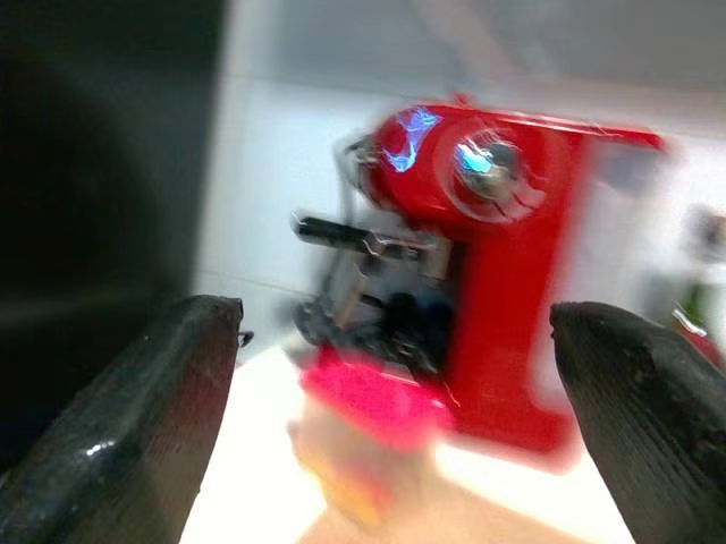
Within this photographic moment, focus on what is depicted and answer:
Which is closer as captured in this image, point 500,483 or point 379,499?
point 379,499

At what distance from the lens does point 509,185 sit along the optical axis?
373mm

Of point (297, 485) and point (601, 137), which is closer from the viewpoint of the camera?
point (297, 485)

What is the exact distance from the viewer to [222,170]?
68.1 cm

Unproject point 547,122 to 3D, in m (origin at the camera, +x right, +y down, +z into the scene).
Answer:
(0.150, -0.115, 0.368)

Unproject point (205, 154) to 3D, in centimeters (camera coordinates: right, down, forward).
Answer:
(-21.2, -15.2, 62.3)

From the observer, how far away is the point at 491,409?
40.0cm

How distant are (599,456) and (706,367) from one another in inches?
1.03

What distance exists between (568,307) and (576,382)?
1.5 centimetres

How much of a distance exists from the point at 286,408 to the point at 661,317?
414mm

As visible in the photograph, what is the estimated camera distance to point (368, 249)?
1.444ft

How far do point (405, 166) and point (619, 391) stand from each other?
0.33 m

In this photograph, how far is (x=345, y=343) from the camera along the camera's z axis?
1.562 ft

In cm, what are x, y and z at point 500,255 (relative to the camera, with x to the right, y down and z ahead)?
(11.8, -0.9, 38.6)

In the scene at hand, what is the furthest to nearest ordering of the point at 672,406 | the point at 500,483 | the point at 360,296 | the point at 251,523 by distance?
the point at 360,296 > the point at 500,483 > the point at 251,523 > the point at 672,406

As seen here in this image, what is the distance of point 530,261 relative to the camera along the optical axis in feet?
1.25

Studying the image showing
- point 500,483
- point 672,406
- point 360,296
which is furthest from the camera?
point 360,296

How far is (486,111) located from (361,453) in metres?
0.28

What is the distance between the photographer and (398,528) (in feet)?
0.90

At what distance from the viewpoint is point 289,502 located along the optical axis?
0.918ft

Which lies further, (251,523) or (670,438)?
(251,523)

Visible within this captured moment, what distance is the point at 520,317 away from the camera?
0.39 m
